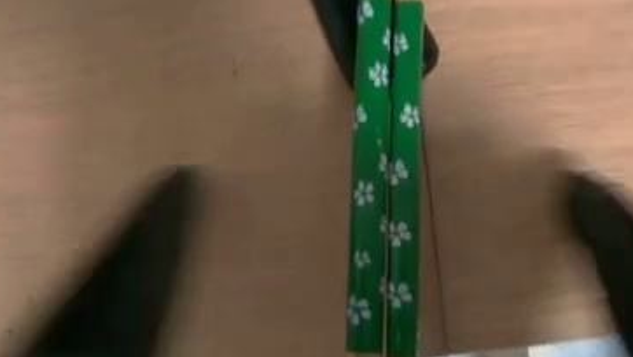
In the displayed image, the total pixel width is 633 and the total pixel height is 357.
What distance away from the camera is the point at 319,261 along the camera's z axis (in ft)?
0.458

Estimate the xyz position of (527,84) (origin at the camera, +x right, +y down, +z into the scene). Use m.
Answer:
(0.053, -0.024, 0.143)

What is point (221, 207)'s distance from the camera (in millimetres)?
143

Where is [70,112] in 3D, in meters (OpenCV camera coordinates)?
(-0.061, -0.016, 0.146)

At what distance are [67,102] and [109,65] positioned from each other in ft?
0.045

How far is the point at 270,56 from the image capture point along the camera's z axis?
145mm

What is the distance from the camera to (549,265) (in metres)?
0.138

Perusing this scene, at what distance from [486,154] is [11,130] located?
0.390 ft

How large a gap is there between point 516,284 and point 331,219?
0.158 feet

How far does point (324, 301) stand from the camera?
137mm

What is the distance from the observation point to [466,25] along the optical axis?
0.469ft

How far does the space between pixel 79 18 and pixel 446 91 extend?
9.3cm

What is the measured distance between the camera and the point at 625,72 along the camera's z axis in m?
0.143

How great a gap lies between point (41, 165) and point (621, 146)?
145 mm

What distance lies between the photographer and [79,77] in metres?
0.146

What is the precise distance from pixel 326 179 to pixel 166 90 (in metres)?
0.046

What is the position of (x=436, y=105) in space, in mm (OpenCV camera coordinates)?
(29, -18, 140)

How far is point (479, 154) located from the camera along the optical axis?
0.462 feet
